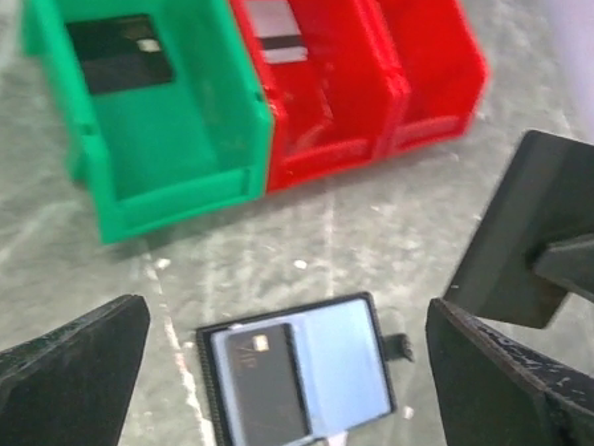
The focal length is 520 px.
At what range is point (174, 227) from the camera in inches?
14.97

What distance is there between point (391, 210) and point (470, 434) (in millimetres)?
380

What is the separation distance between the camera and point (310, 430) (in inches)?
15.06

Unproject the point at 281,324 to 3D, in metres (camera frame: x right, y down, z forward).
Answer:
(-0.011, 0.078, 0.394)

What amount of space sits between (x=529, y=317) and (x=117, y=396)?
0.175 meters

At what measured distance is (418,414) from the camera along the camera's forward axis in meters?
0.443

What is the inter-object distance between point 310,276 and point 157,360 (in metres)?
0.139

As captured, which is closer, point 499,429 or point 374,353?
point 499,429

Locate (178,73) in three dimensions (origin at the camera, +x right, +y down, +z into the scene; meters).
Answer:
(-0.092, -0.116, 0.410)

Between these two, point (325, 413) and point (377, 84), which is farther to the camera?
point (377, 84)

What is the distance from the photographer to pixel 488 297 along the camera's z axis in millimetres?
219

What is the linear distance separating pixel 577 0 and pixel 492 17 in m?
0.163

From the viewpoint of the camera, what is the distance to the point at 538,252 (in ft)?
0.684

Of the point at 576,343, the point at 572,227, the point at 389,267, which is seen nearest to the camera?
the point at 572,227

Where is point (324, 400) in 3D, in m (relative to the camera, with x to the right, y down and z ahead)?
(0.021, 0.136, 0.394)

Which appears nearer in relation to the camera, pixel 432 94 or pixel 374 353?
pixel 374 353

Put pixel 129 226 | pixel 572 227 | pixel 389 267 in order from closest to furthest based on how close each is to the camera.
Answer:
pixel 572 227 < pixel 129 226 < pixel 389 267

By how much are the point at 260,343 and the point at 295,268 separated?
69mm

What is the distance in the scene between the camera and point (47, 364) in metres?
0.096

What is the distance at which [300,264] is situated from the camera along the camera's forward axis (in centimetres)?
42.3

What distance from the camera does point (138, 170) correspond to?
37.7 cm

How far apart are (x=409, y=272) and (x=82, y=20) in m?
0.335

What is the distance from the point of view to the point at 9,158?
1.109 ft
